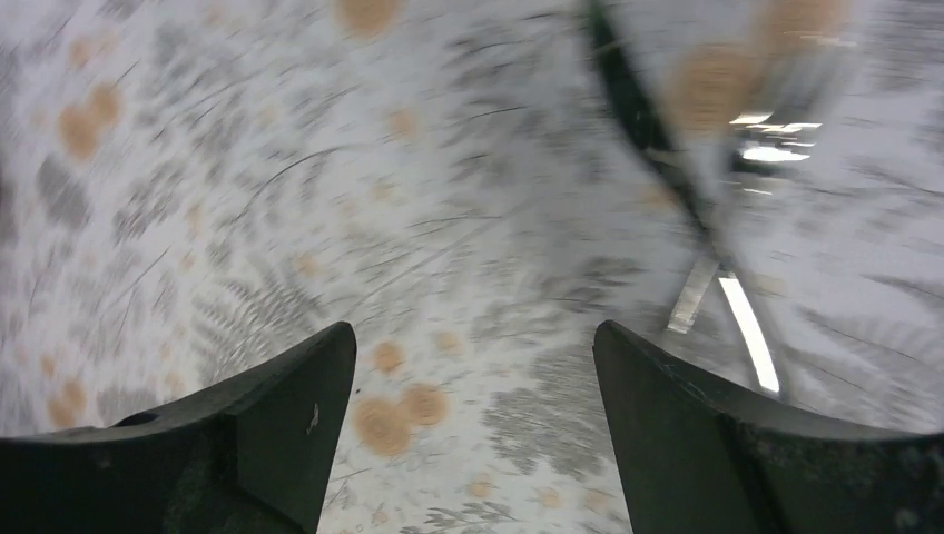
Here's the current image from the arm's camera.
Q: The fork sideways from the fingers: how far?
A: 0.132 meters right
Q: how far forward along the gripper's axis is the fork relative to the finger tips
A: 0.100 meters
